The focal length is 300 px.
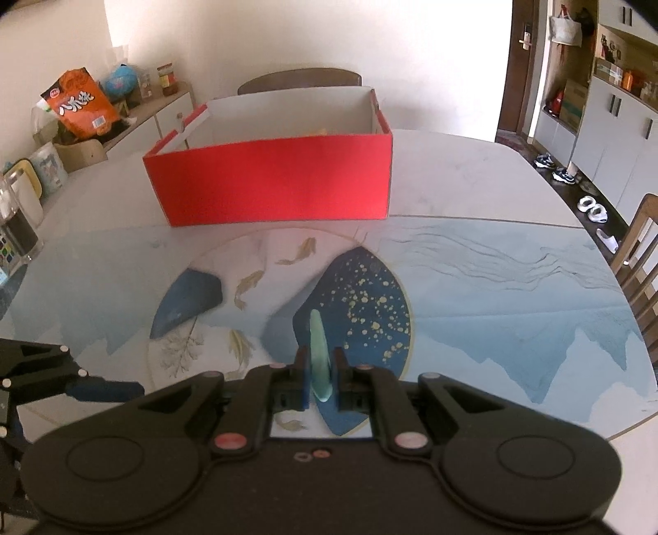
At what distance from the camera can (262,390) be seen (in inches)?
3.08

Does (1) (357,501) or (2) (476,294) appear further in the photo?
(2) (476,294)

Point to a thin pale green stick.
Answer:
(317,341)

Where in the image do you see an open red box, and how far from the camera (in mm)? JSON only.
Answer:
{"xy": [271, 181], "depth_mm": 310}

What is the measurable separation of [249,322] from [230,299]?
35 millimetres

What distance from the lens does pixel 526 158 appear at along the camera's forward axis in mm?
2019

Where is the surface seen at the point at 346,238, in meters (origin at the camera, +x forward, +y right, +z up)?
(0.330, 0.026, 0.046)

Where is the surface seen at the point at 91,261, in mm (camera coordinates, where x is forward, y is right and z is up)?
(340, -326, 28)

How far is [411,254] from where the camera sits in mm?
307

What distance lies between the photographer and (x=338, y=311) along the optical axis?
266mm

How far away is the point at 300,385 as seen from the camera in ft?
0.310

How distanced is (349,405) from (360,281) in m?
0.201

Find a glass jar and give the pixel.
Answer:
(16, 222)

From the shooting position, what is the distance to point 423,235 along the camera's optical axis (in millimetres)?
326

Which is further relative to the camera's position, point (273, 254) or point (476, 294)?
point (273, 254)

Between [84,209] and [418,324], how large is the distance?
59.7 cm

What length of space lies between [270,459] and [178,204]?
35.4cm

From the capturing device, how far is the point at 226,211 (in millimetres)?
345

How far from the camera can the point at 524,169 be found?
43.5 centimetres

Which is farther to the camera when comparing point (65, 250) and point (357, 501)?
point (65, 250)

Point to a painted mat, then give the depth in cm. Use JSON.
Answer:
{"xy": [493, 309], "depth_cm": 25.5}

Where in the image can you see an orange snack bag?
(78, 103)
